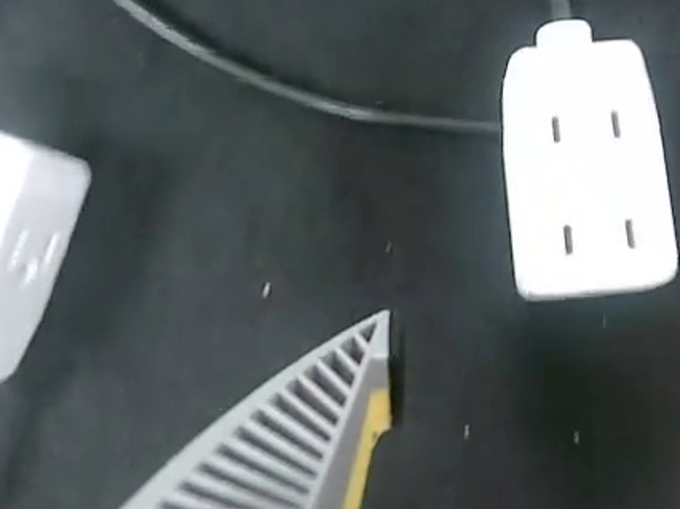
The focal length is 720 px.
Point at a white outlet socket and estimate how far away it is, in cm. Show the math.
Location: (588, 174)
Edge pixels: (505, 165), (663, 149)
Size in the image = sqrt((663 - 505)^2 + (165 - 149)^2) = 159 px
Actual size: about 3.1 cm
Distance from the camera = focal length * actual size / size in the image = 720 * 3.1 / 159 = 14.0 cm
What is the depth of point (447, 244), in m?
0.16
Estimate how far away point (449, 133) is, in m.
0.17
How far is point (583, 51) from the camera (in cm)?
14.9
